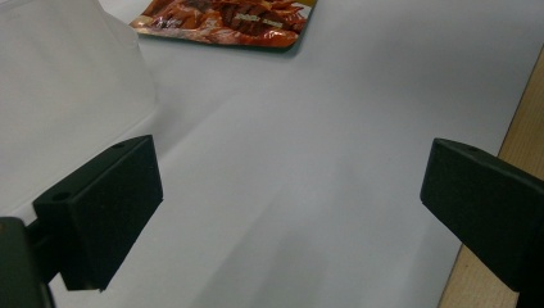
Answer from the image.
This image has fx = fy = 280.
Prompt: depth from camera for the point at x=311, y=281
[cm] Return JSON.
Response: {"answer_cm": 12.9}

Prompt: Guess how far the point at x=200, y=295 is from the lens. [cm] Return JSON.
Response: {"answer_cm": 12.9}

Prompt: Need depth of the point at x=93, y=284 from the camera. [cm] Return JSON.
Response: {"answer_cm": 6.4}

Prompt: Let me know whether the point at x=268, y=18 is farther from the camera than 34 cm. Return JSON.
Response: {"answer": false}

